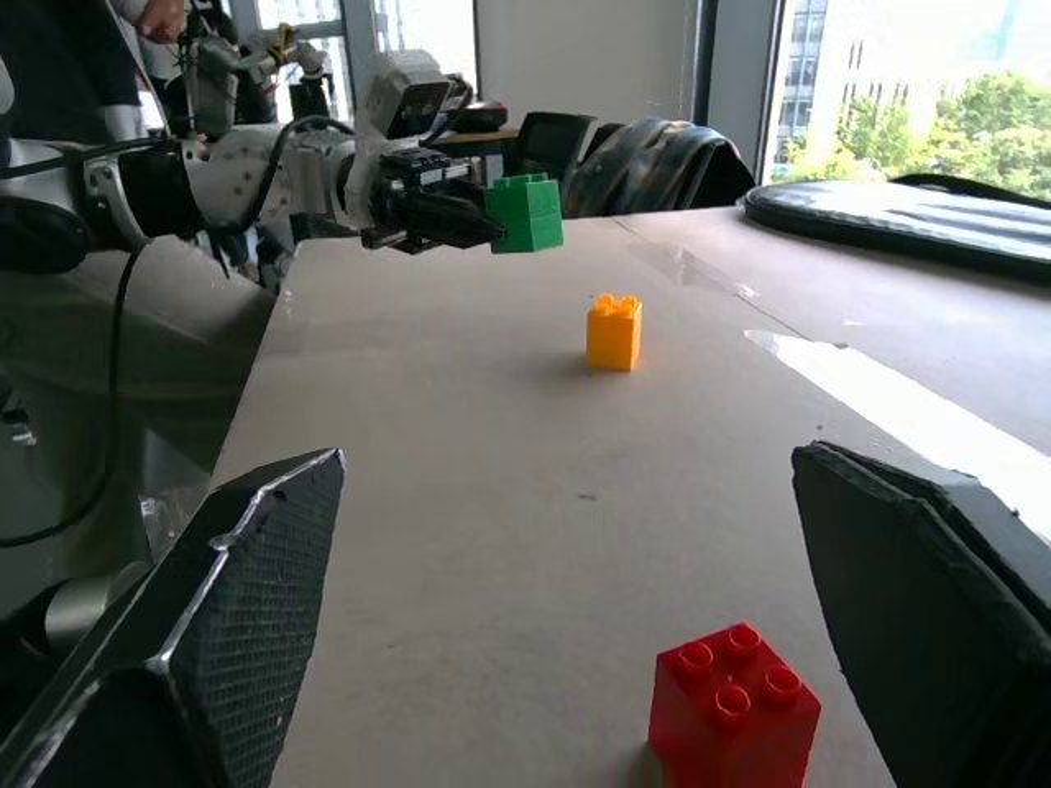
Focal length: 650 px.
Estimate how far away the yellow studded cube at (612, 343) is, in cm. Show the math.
Physical span ≈ 4.7 cm
Edge pixels: (611, 369), (616, 297)
Span in pixels = √((616 − 611)² + (369 − 297)²) = 72 px
Depth = focal length × physical span ÷ span in pixels = 650 × 4.7 ÷ 72 = 42.4 cm
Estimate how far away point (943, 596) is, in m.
0.07
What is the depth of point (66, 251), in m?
0.39
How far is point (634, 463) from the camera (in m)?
0.32
